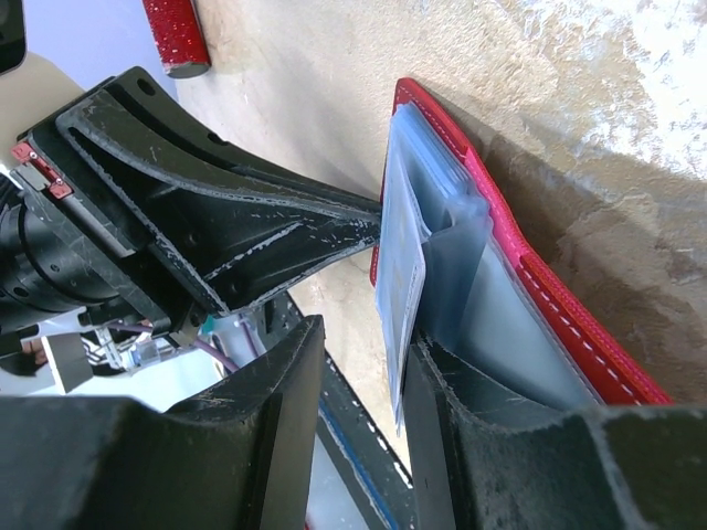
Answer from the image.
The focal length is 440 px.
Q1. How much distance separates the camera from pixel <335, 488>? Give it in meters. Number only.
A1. 0.395

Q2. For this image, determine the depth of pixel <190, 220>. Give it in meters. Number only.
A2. 0.179

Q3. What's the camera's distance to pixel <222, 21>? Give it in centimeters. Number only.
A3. 32.0

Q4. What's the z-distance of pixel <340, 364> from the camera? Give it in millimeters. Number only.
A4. 312

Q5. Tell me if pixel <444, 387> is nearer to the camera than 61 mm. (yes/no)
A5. no

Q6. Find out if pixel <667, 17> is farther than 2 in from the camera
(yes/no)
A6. yes

